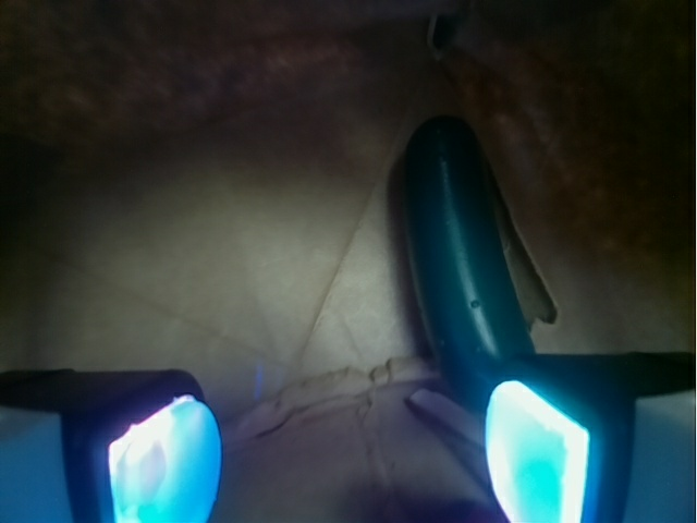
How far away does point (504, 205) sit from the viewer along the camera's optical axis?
10.3 cm

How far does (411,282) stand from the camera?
0.10 meters

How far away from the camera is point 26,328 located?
9.4cm

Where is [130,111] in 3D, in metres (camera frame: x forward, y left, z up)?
(0.098, 0.057, 0.044)

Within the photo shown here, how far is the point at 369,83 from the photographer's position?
111 mm

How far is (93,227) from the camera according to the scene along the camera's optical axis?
10.0cm

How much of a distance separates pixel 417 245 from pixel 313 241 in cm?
3.0

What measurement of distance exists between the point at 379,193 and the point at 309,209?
0.069ft

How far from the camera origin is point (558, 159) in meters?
0.10

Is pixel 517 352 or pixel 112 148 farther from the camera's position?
pixel 112 148

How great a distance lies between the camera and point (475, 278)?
8.1cm

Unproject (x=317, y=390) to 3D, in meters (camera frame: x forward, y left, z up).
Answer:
(0.096, 0.004, -0.033)

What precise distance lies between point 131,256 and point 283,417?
61 millimetres

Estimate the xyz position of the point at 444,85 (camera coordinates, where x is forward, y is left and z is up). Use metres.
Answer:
(0.111, -0.036, 0.057)

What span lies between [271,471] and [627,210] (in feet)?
0.39

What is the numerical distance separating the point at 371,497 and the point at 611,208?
10.3 centimetres

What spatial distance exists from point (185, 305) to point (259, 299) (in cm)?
2.0

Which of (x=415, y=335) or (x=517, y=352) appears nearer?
(x=517, y=352)

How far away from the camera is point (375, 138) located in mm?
108

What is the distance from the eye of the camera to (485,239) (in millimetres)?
84
